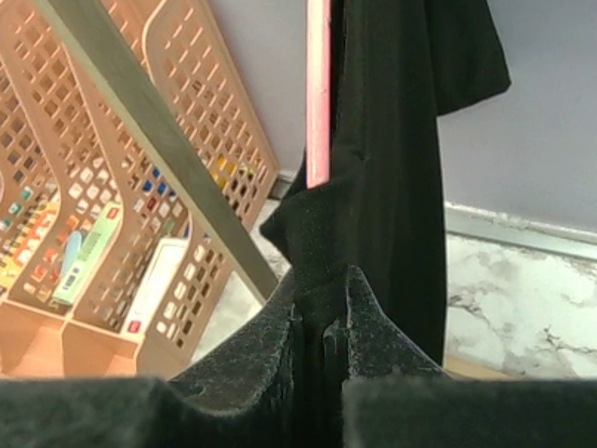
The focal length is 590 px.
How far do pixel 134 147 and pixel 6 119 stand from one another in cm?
16.4

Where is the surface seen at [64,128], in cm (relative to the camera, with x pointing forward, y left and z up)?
(61.5, 23.9, 9.8)

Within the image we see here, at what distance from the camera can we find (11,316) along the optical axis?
1.929 feet

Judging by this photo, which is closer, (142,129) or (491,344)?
(142,129)

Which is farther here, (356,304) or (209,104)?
(209,104)

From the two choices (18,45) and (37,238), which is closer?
(18,45)

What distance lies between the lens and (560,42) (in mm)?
402

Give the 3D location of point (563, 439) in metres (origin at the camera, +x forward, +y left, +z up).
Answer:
(0.032, -0.015, -0.012)

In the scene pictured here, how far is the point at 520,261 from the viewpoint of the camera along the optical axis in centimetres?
56.6

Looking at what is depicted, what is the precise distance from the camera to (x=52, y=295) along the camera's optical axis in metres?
0.604

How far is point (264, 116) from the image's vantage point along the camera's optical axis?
627 millimetres

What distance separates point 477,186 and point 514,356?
0.565ft

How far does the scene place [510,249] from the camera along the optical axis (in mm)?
575

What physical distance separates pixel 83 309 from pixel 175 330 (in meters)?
0.087

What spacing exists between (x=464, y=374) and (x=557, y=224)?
0.640 feet

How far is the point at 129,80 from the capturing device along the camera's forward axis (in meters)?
0.305

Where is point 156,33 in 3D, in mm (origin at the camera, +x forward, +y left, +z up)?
(461, 111, 149)

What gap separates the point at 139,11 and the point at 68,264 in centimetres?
26.6

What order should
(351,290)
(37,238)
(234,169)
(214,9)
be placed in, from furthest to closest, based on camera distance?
1. (37,238)
2. (234,169)
3. (214,9)
4. (351,290)

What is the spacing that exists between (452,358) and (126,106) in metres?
0.357

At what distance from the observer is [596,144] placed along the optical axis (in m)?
0.471

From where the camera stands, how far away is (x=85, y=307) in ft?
1.865

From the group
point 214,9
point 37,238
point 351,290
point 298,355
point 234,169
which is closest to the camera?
point 298,355
